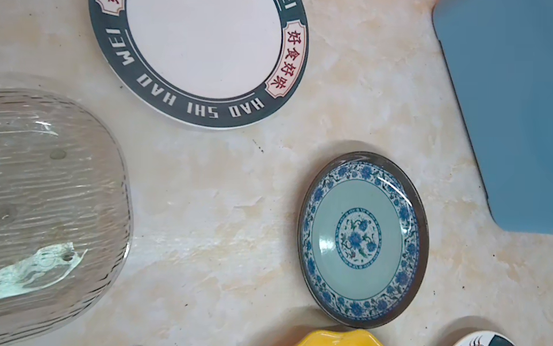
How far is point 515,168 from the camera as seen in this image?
41.1 centimetres

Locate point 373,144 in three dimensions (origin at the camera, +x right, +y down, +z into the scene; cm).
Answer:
(10.4, -2.9, 39.8)

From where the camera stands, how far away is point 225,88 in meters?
0.338

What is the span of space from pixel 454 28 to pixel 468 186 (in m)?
0.178

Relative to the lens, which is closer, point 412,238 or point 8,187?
point 8,187

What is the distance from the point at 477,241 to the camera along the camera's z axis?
44.0cm

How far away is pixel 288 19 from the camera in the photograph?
363mm

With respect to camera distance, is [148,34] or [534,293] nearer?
[148,34]

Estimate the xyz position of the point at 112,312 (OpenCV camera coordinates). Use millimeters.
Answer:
(-112, 90, 294)

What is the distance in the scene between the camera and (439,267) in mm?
413

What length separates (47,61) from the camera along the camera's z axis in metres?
0.295

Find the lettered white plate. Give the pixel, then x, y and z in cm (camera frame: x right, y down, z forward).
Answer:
(203, 20), at (-6.2, -12.6, 34.0)

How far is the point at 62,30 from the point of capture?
0.301m

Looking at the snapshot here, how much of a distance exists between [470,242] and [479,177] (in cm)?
7.9

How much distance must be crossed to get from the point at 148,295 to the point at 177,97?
14.1 cm

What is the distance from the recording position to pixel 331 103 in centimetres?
38.5

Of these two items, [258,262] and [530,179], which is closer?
[258,262]

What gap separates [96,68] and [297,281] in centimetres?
22.9
